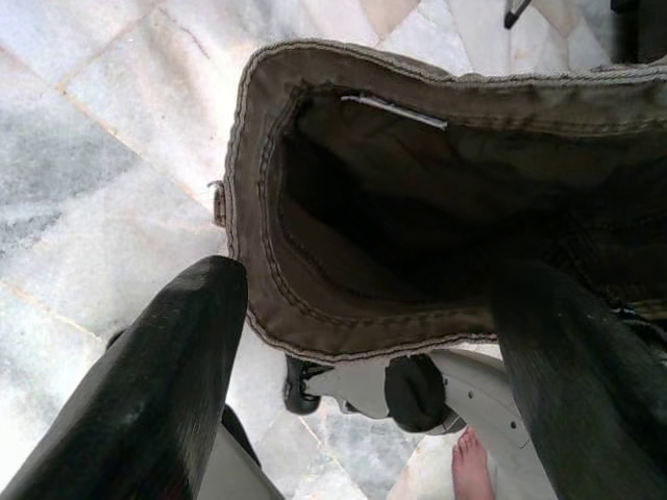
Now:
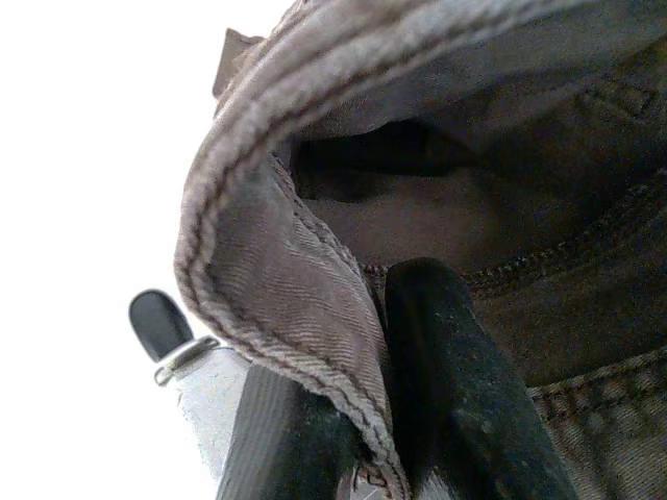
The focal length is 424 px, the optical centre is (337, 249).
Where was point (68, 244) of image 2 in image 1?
[62, 269]
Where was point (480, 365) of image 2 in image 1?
on the gripper
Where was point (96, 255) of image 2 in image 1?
[87, 285]
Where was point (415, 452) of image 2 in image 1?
on the gripper
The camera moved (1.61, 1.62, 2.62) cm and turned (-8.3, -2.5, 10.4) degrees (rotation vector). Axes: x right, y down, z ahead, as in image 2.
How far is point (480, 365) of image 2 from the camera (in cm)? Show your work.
Same point in image 1: it moves with the camera, so can't triangulate
Estimated depth ≈ 5.9 cm
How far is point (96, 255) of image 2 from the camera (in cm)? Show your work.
Same point in image 1: (87, 285)
Lens distortion: small
Without the rotation = (87, 285) rotated by (8.3, 2.5, -10.4) degrees = (118, 265)
Shift in x = 118 − 96 = 22 px
Pixels from centre = 118 − 337 = -219 px
Depth = (focal length × move right − pixels from centre × move ahead) / shift = (424 × 1.61 − (-219) × 2.62) / 22 = (682.64 − (-573.78)) / 22 = 1256.42 / 22 = 57.1 cm
